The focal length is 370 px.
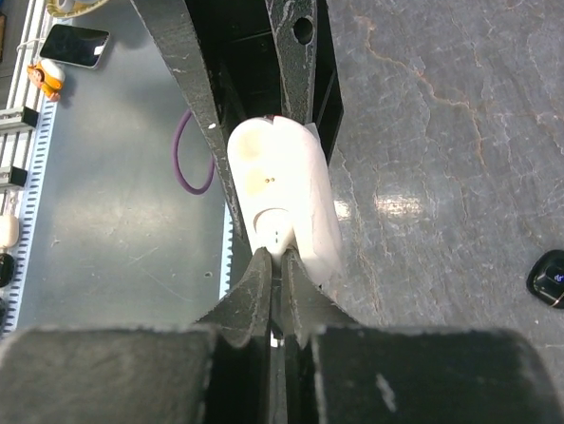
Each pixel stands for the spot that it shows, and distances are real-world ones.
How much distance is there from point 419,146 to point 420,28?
160mm

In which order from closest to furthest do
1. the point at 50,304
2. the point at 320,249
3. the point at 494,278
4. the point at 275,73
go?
1. the point at 320,249
2. the point at 275,73
3. the point at 494,278
4. the point at 50,304

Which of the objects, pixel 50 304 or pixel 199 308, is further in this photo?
pixel 50 304

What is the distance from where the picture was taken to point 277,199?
143 millimetres

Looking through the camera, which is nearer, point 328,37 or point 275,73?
point 328,37

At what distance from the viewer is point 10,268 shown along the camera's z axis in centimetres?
57.8

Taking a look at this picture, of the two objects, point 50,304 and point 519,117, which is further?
point 50,304

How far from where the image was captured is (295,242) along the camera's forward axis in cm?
14.4

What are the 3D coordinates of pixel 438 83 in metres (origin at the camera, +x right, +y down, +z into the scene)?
(0.190, -0.156, 0.445)

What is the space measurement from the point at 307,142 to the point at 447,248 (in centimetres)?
33.3

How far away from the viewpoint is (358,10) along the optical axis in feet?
1.64

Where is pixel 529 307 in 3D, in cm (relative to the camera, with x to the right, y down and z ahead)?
(24.8, 9.6, 36.9)

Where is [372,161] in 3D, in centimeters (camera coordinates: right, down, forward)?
(11.0, -6.2, 45.0)

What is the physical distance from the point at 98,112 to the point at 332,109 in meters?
0.54

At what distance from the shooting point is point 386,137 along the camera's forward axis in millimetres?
450

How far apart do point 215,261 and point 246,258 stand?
4.4cm

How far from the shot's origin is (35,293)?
563 millimetres

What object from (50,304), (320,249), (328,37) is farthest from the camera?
(50,304)

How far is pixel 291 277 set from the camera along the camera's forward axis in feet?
0.37

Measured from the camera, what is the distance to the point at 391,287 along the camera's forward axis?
1.355ft

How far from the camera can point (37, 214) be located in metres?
0.60

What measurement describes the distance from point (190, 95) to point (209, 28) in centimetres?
3.3

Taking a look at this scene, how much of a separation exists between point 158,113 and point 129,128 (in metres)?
0.05
